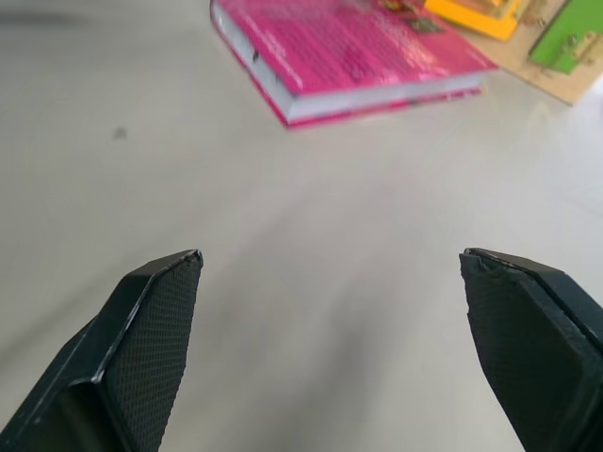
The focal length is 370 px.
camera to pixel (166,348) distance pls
About 7.6cm
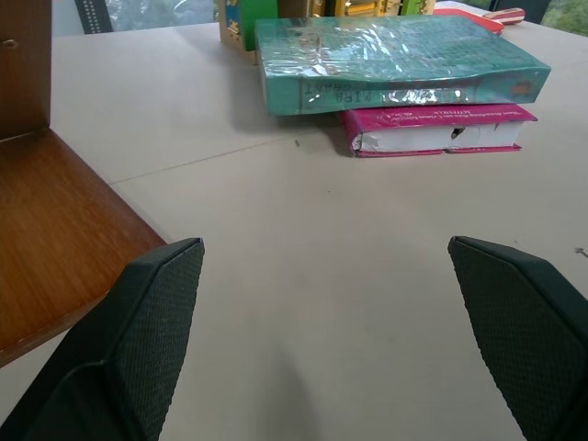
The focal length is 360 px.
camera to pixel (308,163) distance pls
About 27.4cm
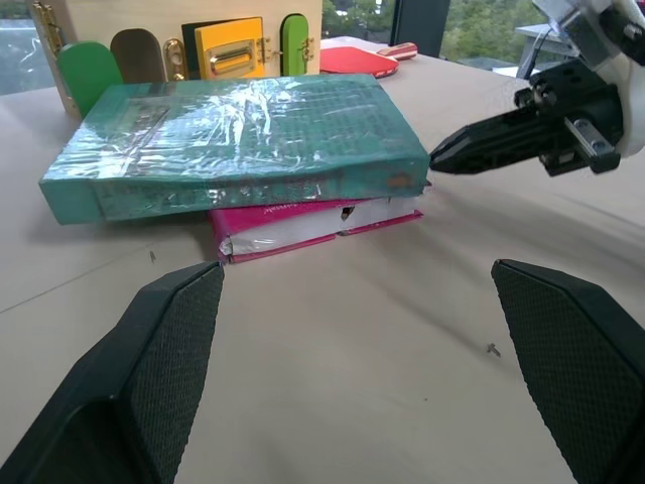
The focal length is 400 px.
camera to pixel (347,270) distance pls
About 24.8cm
